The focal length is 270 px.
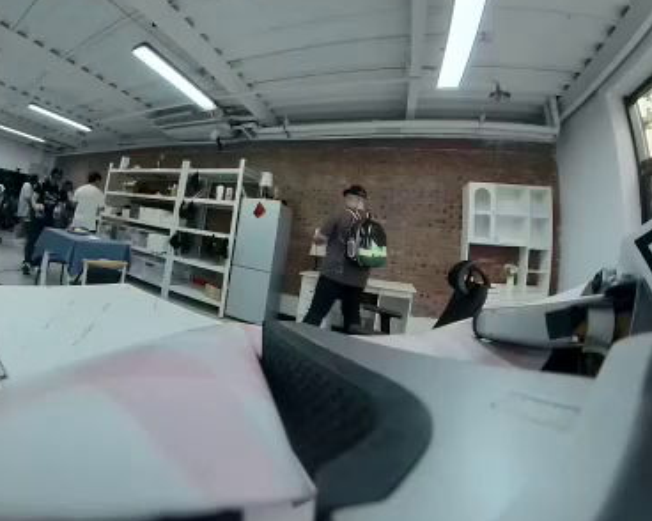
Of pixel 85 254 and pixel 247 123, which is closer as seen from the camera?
pixel 85 254

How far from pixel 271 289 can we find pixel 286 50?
2649 millimetres

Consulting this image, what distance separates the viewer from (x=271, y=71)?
2416mm

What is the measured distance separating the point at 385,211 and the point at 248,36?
8.220 feet

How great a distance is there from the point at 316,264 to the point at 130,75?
3.497m

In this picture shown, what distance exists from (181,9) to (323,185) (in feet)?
8.589

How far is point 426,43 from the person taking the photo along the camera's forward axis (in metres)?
1.937

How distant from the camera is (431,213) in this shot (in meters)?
3.277

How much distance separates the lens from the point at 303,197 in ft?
11.699

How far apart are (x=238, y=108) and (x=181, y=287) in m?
2.698

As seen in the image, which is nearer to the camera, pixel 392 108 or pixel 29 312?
pixel 29 312

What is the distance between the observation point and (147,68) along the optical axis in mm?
2114

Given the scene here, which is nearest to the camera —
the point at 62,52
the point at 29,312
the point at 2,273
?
the point at 29,312

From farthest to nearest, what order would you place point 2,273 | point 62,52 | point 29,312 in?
point 2,273 → point 62,52 → point 29,312

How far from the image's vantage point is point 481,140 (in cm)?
311.2

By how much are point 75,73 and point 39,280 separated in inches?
111.49

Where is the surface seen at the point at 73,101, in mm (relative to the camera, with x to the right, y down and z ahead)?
(-4036, -2472, 2574)

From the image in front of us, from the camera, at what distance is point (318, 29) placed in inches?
70.36

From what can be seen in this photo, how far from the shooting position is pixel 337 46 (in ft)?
6.661

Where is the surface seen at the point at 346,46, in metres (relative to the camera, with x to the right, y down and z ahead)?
(0.302, -1.918, 2.028)

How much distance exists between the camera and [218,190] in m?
3.171

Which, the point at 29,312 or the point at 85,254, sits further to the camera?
the point at 85,254

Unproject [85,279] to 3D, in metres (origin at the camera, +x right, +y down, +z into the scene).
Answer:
(-1.763, 0.240, 1.531)
